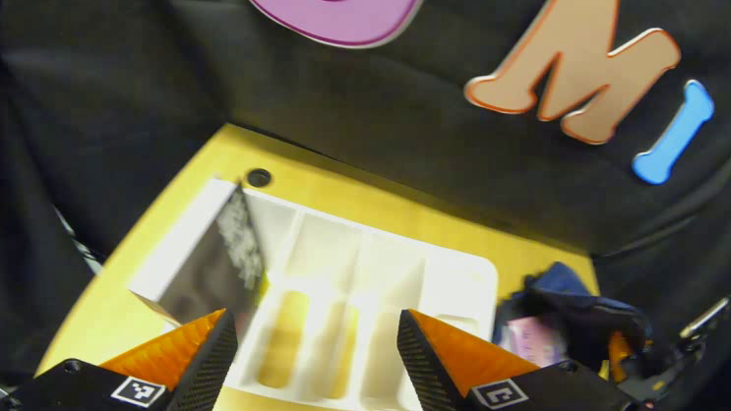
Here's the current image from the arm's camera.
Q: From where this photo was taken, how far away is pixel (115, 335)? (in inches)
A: 11.7
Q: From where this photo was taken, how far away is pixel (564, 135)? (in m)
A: 0.432
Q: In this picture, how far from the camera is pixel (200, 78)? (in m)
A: 0.429
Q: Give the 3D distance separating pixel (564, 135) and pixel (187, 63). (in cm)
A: 63.2
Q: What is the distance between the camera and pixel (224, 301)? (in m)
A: 0.301
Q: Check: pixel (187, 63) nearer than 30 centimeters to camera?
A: No.
